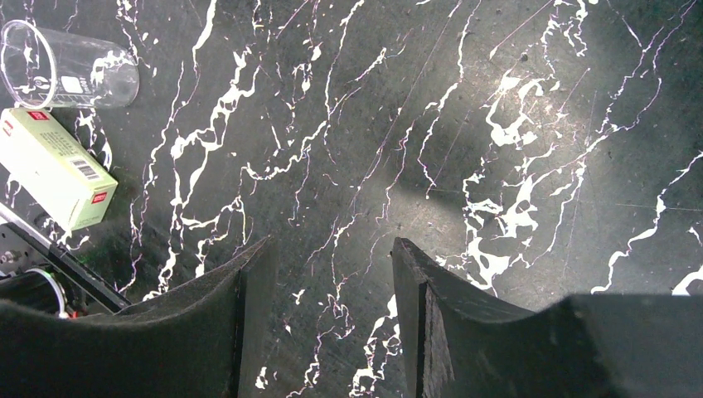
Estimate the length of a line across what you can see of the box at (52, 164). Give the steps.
Actual size ≈ 6.2 cm
Endpoints: (27, 190), (76, 141)
Size in pixels = sqrt((76 - 27)^2 + (190 - 141)^2) = 69 px
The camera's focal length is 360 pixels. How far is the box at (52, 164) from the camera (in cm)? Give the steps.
Depth = focal length * actual size / size in pixels = 360 * 6.2 / 69 = 32.3 cm
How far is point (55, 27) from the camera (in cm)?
32.1
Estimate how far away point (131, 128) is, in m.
0.317
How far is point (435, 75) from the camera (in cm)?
22.0
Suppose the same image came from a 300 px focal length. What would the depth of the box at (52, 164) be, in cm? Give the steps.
Depth = focal length * actual size / size in pixels = 300 * 6.2 / 69 = 27.0 cm
